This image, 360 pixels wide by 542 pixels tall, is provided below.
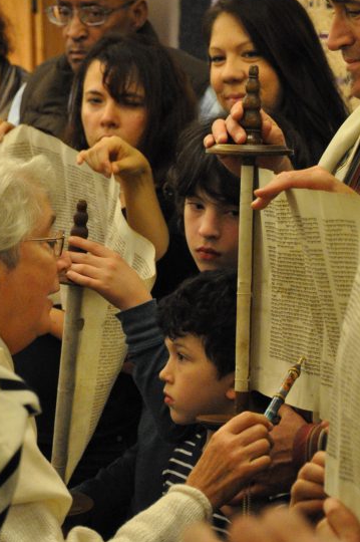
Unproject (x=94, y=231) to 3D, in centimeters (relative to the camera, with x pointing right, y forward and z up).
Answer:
(-19, 287, 9)

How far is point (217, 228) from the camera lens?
2.60m

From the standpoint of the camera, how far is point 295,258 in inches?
82.8

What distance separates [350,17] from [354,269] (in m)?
0.83

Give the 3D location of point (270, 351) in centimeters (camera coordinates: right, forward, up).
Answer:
(16, 217, -14)

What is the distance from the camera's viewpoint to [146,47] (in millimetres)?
3286

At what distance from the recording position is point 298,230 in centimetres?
207

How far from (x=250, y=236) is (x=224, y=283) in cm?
17

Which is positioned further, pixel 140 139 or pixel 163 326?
pixel 140 139

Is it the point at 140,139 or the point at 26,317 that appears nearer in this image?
the point at 26,317

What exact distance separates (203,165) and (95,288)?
348 mm

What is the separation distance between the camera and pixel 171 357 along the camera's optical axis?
7.65 ft

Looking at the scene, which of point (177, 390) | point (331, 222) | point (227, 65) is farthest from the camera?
point (227, 65)

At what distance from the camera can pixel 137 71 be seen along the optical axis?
127 inches

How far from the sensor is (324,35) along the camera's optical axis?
186 inches

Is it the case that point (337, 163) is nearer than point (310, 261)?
No

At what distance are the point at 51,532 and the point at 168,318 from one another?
618mm

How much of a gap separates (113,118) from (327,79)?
0.55 meters

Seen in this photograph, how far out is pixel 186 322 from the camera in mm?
2303

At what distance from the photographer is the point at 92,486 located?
2.66 metres

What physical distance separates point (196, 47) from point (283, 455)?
397 centimetres

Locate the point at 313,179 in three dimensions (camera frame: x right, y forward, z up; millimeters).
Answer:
(218, 2055, 150)

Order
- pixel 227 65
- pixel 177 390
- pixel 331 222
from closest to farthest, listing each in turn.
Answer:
pixel 331 222
pixel 177 390
pixel 227 65
